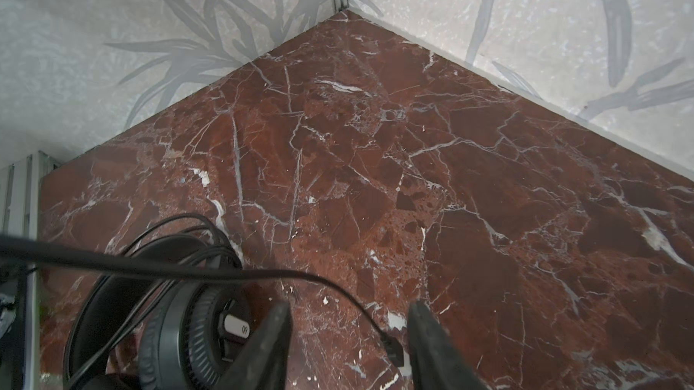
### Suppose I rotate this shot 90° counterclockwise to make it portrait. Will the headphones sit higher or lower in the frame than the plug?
lower

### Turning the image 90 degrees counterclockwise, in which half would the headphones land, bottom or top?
bottom

